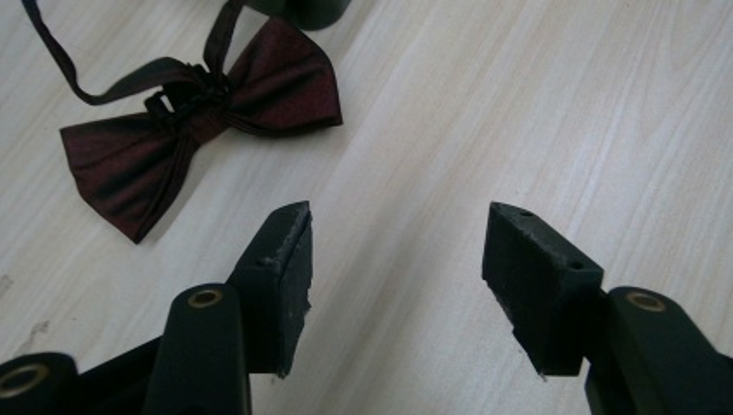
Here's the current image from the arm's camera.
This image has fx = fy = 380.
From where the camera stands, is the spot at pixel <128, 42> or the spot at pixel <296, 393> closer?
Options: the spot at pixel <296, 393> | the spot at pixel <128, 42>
the spot at pixel <296, 393>
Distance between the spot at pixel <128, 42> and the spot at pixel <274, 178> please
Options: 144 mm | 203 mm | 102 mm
102 mm
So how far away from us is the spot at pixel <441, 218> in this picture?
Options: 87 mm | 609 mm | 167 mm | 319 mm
167 mm
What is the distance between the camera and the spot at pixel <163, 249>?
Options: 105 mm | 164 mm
164 mm
